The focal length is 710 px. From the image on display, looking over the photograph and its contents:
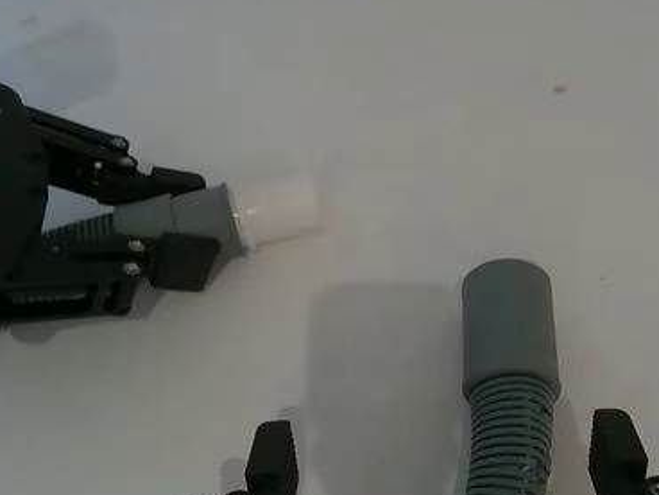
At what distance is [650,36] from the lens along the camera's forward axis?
309 mm

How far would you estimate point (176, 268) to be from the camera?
0.826 feet

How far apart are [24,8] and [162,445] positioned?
0.882ft

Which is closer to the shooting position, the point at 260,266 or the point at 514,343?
the point at 514,343

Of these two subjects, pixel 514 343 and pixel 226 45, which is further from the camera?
pixel 226 45

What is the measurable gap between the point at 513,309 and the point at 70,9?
295 mm

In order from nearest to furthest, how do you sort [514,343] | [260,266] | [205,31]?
[514,343]
[260,266]
[205,31]

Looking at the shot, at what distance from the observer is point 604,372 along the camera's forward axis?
218 millimetres

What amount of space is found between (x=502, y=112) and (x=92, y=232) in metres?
0.165

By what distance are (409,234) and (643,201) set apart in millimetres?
91

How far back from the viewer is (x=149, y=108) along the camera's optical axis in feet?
1.087

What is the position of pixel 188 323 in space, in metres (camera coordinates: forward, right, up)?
(0.255, -0.049, -0.027)

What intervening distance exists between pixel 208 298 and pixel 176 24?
16.8 centimetres

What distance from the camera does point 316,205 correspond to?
0.273 meters

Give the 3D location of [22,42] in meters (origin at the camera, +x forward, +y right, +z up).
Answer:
(0.374, -0.150, 0.101)

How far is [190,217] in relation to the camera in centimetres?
26.0

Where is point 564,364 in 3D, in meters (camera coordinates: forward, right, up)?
(0.222, 0.077, -0.038)

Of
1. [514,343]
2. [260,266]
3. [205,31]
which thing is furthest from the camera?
[205,31]

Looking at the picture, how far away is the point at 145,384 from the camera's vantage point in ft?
0.793

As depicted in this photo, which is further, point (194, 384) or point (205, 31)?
point (205, 31)

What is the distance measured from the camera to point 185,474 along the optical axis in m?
0.220

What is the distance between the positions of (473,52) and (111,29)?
18.1 centimetres

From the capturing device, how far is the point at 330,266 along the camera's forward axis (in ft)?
0.856
